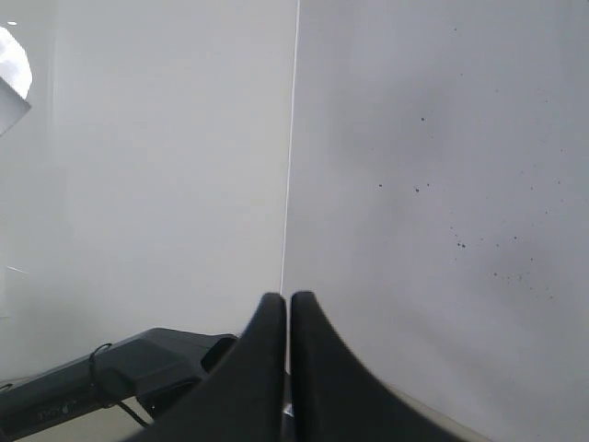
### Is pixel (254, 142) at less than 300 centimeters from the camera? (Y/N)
Y

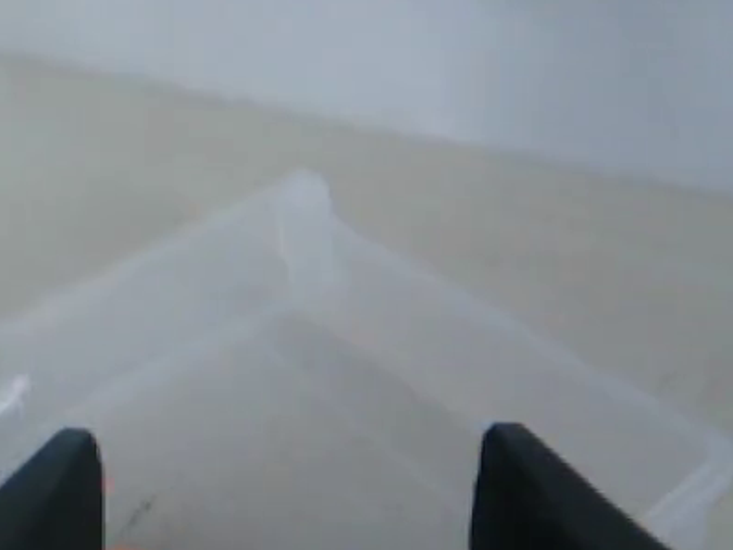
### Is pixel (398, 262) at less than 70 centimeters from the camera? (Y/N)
Y

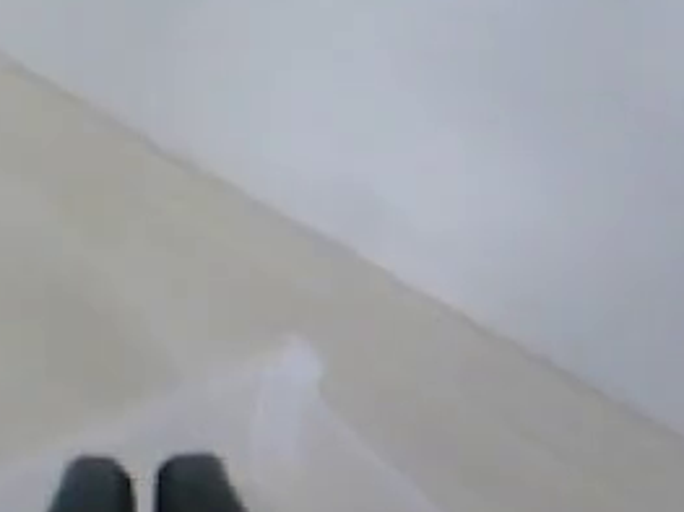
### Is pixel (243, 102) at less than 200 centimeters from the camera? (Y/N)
Y

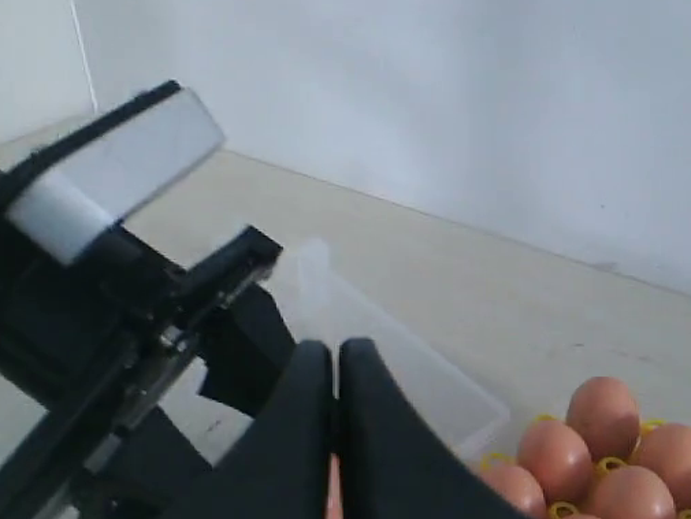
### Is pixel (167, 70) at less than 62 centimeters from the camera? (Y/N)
N

